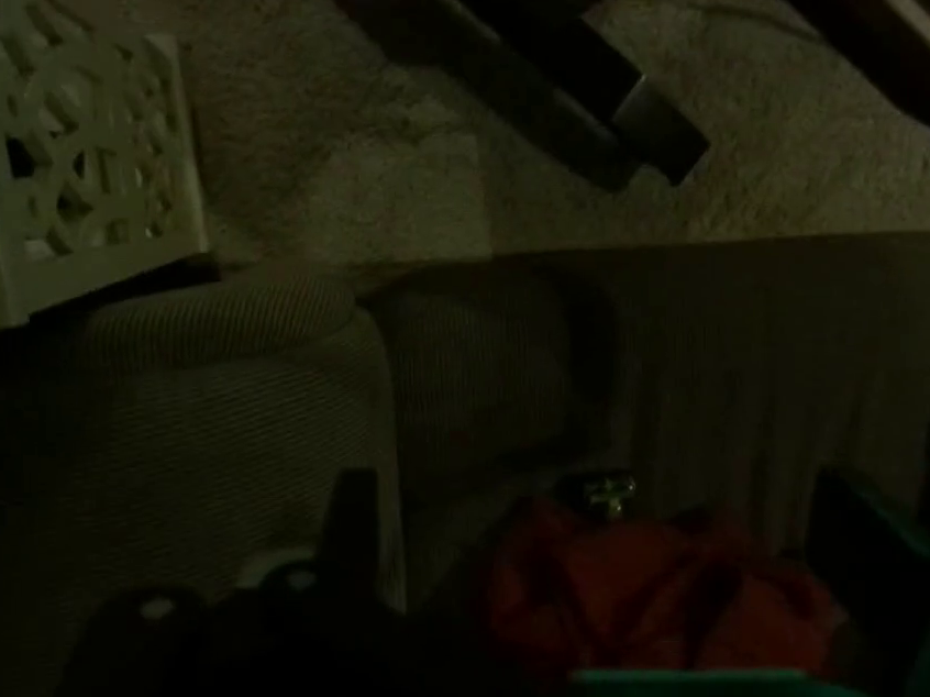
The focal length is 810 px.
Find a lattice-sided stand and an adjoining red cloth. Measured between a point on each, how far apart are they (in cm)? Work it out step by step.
Lattice-sided stand: pixel (25, 111), depth ≈ 47.7 cm
Adjoining red cloth: pixel (621, 595), depth ≈ 77.8 cm
Difference in the image plane ≈ 55.1 cm
Depth difference = 77.8 - 47.7 = 30.1 cm
Total distance = √(difference in the image plane² + depth difference²) = √(55.1² + 30.1²) = 62.8 cm
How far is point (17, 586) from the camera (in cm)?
55.7
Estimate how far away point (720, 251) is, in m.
0.847
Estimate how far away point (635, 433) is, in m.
0.832
